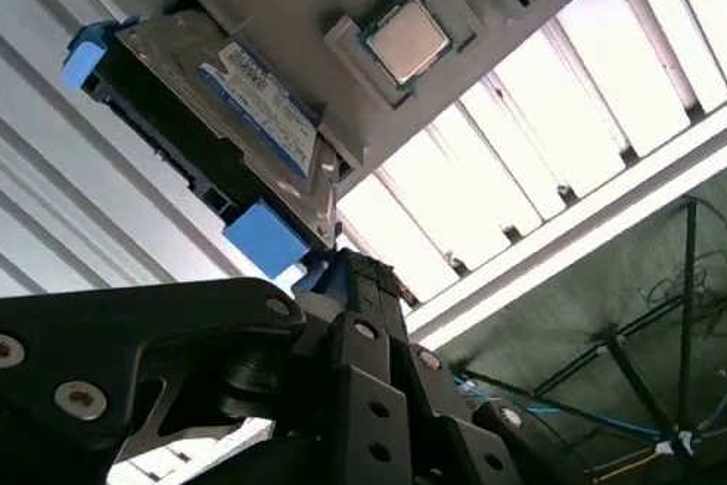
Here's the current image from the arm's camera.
Query: Is the blue block seen at x=260, y=233 small enough across to fit a 0.06 meters opening?
Result: yes
